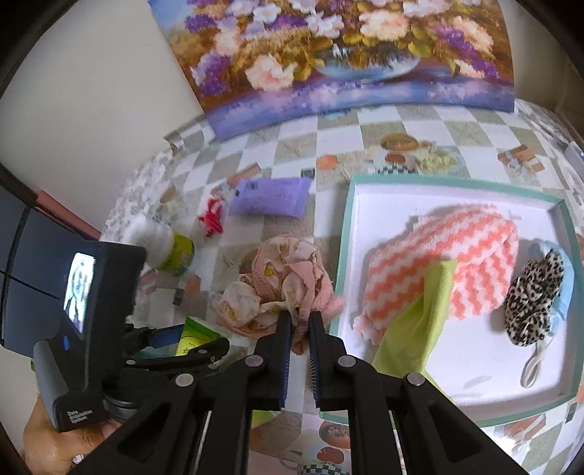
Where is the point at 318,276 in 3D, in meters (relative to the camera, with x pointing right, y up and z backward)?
(0.015, -0.023, -0.131)

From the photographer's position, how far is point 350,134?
299 mm

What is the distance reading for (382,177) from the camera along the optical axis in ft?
0.710

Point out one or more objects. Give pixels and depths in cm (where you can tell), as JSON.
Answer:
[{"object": "teal-rimmed tray", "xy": [346, 227], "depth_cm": 20.9}, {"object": "coral zigzag towel", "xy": [472, 242], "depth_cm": 14.5}, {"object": "lime-green cloth", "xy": [414, 330], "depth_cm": 13.6}, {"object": "flower painting", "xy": [329, 54]}, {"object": "leopard-print scrunchie", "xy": [531, 293]}, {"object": "bunched pink floral cloth", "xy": [282, 282], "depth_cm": 13.0}]

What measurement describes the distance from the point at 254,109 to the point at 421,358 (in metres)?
0.427

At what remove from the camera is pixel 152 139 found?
0.541 m

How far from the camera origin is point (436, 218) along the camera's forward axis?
7.25 inches

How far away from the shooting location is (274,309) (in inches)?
4.84

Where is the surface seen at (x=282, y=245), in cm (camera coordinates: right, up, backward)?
(-0.6, -0.5, -14.1)

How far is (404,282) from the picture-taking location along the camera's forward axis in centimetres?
16.8

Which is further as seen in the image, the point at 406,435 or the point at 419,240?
the point at 419,240

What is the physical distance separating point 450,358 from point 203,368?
8.03 inches

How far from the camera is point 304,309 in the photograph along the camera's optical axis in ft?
0.381

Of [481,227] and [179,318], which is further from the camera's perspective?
[179,318]

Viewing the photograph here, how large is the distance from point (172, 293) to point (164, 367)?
0.647ft

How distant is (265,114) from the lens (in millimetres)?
365

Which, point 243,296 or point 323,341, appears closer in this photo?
point 323,341

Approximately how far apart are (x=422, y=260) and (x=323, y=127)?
26.0 centimetres
